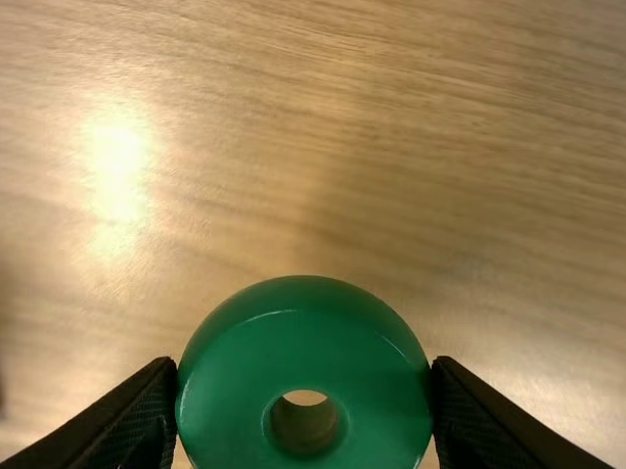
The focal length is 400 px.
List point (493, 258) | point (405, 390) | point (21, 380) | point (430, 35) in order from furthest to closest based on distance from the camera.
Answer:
point (21, 380) > point (493, 258) > point (430, 35) > point (405, 390)

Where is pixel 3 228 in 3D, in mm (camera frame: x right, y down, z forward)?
(-114, -2, 142)

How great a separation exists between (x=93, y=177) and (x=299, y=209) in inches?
2.84

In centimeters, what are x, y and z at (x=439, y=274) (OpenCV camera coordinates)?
(4.6, 1.5, 14.7)

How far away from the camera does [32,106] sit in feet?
0.414

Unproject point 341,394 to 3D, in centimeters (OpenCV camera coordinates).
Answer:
(0.6, 3.2, 8.0)

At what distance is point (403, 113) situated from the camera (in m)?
0.126

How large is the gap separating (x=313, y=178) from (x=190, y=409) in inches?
3.18

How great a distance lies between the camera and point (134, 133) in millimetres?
129

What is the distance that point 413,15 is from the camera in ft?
0.380

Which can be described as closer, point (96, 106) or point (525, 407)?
point (96, 106)

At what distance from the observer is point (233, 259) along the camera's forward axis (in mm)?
146

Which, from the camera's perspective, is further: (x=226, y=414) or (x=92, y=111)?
(x=92, y=111)

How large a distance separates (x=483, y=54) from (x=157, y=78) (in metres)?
0.100

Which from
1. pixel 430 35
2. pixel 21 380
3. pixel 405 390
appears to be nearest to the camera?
pixel 405 390

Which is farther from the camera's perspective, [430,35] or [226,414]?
[430,35]

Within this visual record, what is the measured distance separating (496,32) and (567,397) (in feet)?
0.485

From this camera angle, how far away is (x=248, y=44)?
0.390 feet

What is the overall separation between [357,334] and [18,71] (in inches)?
5.21

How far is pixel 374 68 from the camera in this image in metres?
0.121

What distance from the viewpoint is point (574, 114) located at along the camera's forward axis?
0.126 metres

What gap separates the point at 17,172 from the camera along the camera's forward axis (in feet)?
0.440

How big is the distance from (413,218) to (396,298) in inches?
1.28
